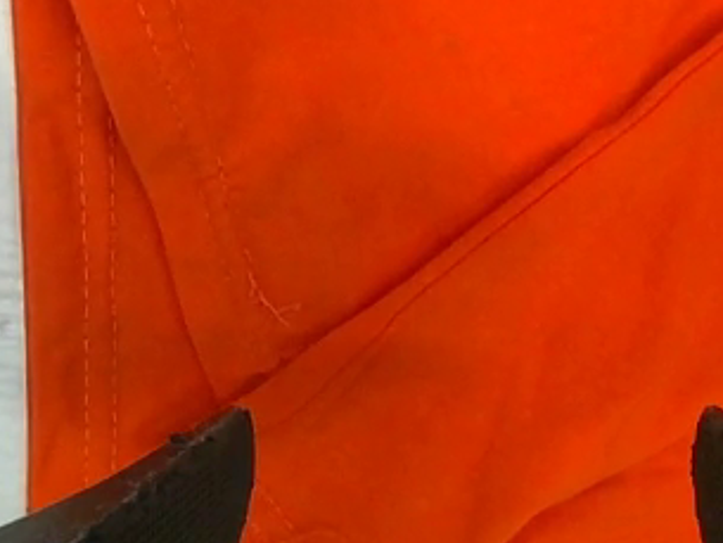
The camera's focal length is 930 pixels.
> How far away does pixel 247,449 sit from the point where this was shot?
Estimated at 15.7 cm.
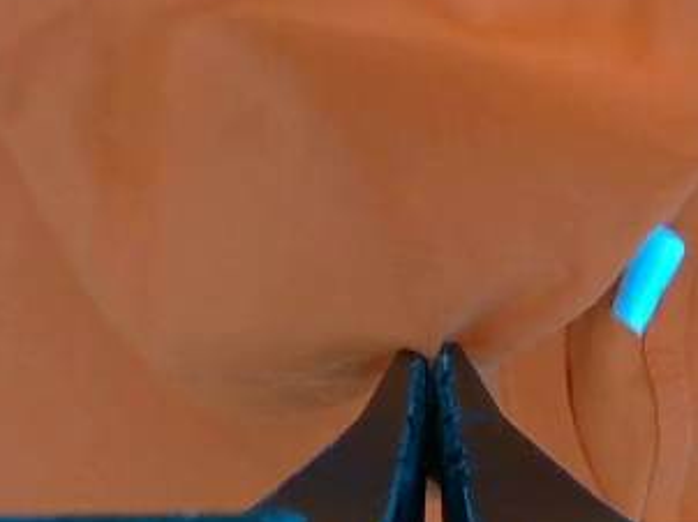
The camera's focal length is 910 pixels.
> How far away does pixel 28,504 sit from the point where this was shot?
Estimated at 27.1 cm.
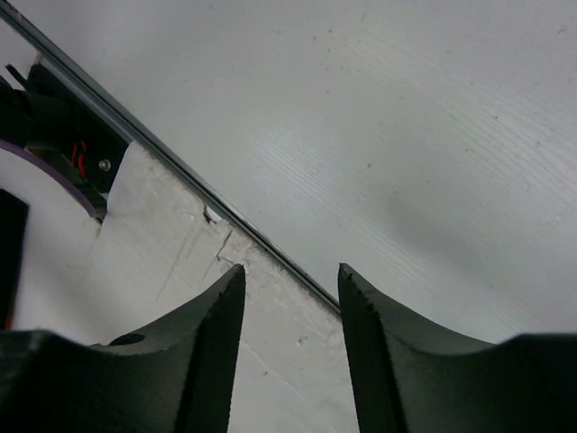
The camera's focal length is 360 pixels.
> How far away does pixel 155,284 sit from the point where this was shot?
Estimated at 41.2 cm.
